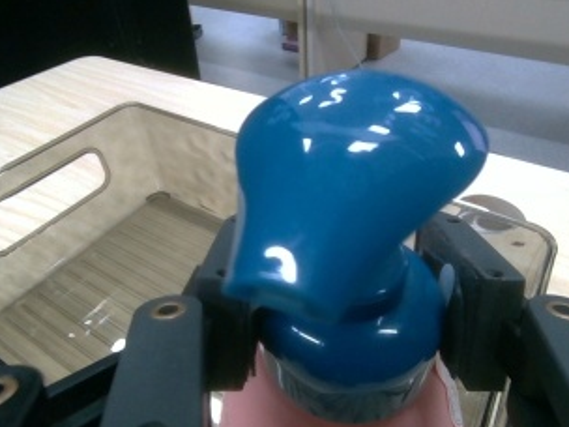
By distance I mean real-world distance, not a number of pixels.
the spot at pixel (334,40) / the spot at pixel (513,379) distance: 1719 mm
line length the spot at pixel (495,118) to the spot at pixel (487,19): 498 mm
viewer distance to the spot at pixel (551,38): 1195 mm
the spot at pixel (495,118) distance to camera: 1642 mm
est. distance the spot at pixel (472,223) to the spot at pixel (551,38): 1359 mm
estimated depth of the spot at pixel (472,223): 182 mm
